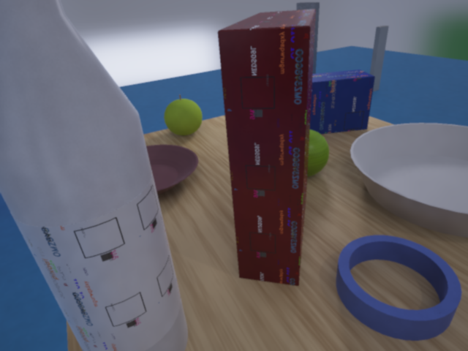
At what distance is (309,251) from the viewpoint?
1.094 feet

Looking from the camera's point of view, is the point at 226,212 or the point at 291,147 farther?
the point at 226,212

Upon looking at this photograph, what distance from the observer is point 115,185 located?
0.16 metres

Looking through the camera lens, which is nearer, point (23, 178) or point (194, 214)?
point (23, 178)

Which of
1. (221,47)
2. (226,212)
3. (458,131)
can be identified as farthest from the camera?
(458,131)

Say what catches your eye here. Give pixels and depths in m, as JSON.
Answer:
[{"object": "box", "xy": [268, 137], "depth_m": 0.227}]

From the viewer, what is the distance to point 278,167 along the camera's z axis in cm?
23.7

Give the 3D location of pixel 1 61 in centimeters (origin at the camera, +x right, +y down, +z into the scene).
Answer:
(-9.4, -4.6, 12.9)

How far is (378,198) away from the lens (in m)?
0.38

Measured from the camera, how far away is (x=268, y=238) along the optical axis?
274 millimetres

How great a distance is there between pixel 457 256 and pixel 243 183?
23.3 centimetres

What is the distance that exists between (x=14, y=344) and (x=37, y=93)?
135.1 centimetres

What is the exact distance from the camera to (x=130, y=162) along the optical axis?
16.1cm

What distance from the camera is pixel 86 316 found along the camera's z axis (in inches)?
7.26

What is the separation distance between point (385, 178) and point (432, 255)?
169 mm

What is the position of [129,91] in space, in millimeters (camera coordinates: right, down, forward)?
(-1353, -1096, 4126)

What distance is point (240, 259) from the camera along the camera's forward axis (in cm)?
29.5

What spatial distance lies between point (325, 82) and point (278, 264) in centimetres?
37.0
